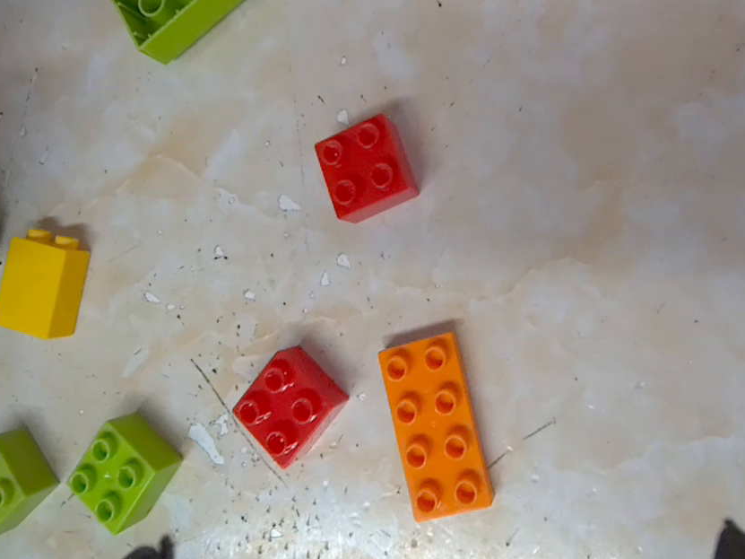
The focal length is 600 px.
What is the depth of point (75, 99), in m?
0.30
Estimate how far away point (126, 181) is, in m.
0.29
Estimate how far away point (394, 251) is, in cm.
25.7
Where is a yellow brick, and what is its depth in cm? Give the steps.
Position in the image: (47, 260)
Endpoints: (2, 275), (81, 293)
Size in pixels = sqrt((81 - 2)^2 + (293 - 275)^2) = 81 px
Physical size ≈ 3.5 cm
Distance from the camera = focal length * physical size / size in pixels = 600 * 3.5 / 81 = 25.9 cm
